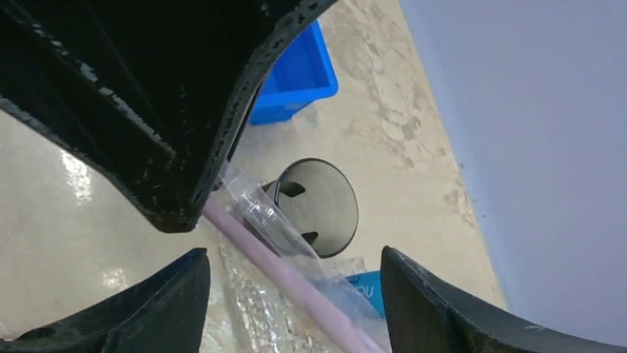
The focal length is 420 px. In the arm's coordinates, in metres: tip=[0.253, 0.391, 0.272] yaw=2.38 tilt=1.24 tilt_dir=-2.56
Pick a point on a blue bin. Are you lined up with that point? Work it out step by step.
Blue bin: pixel (302, 77)
Spot straight below the gripper: (137, 298)
Error right in the image: about 0.127 m
Error up in the image: about 0.228 m
Image right, in the arm's axes = (cos(yaw), sin(yaw)) = (cos(2.38), sin(2.38)) = (-0.724, 0.690)
Image up, in the arm's axes = (-sin(yaw), cos(yaw)) = (-0.690, -0.724)
Move = error right * image right + error up * image up = 0.127 * (-0.724, 0.690) + 0.228 * (-0.690, -0.724) = (-0.249, -0.077) m
Goal = tip + move = (0.253, 0.391) + (-0.249, -0.077) = (0.004, 0.314) m
Length of the move = sqrt((-0.249)^2 + (-0.077)^2) = 0.261 m
Lined up (within 0.02 m)? 0.261 >= 0.02, so no
